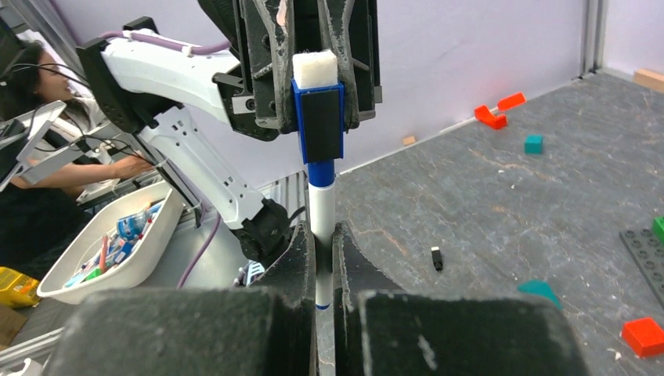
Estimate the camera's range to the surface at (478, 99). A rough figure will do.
0.81 m
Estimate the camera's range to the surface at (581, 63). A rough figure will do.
0.78 m
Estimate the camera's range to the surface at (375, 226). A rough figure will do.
0.63 m
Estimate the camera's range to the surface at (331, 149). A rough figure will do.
0.10 m
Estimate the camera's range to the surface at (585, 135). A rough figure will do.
0.60 m
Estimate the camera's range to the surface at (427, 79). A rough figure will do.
0.77 m
